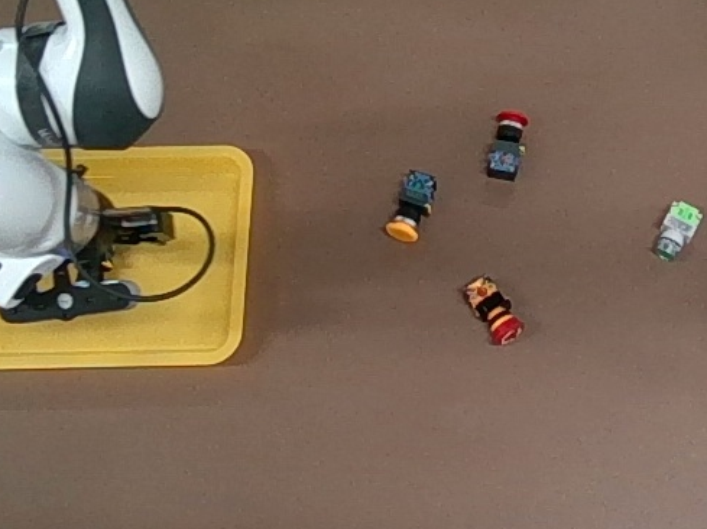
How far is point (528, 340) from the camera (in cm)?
107.0
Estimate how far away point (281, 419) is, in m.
1.044
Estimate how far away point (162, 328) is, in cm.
107.4
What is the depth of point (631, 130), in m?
1.156
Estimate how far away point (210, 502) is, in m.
1.015
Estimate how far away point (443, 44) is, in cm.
119.6
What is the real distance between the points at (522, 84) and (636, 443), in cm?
45.9
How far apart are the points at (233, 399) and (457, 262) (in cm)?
29.6
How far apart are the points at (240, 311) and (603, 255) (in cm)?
42.1
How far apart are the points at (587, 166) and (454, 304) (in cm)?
23.5
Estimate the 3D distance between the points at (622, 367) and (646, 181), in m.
0.231
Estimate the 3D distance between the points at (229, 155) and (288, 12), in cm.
21.4
